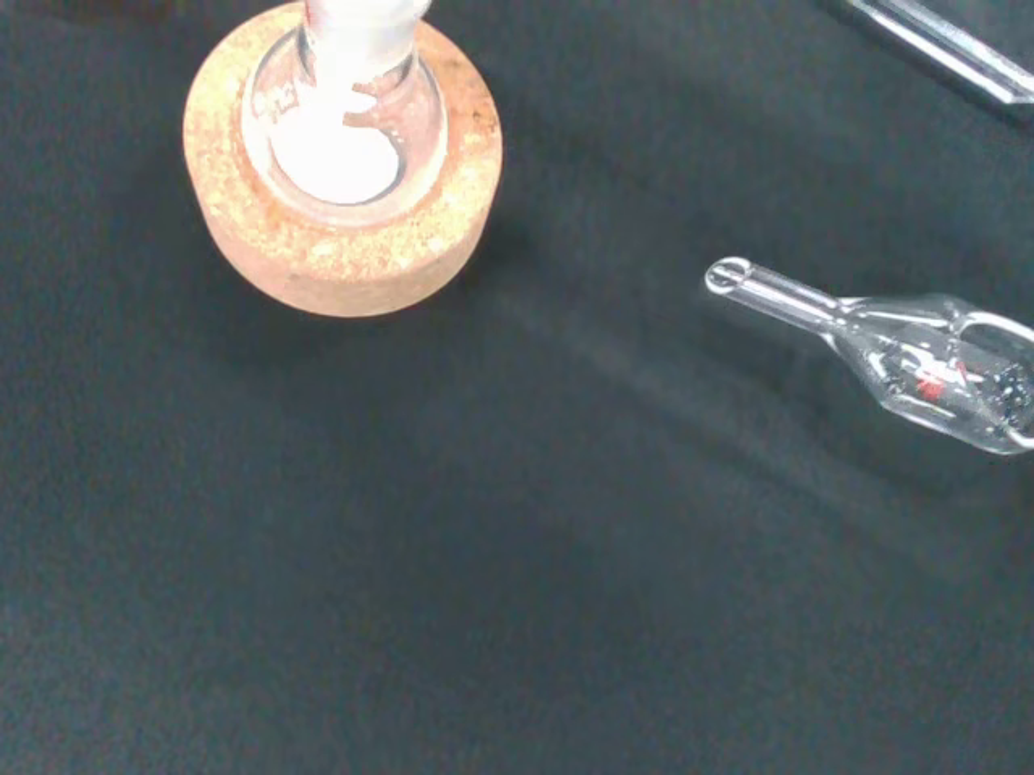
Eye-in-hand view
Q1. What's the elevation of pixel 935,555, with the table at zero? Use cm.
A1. Its height is 0.0 cm.

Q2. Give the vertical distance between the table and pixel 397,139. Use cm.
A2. It's 3.9 cm up.

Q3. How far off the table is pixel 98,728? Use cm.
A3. It's 0.0 cm up.

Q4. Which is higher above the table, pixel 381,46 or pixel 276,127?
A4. It's pixel 381,46.

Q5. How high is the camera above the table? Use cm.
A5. The camera is at 25.7 cm.

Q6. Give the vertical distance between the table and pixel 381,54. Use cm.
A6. It's 7.0 cm up.

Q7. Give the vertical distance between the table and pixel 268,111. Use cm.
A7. Its height is 3.9 cm.

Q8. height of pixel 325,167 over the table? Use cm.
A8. It's 3.6 cm up.

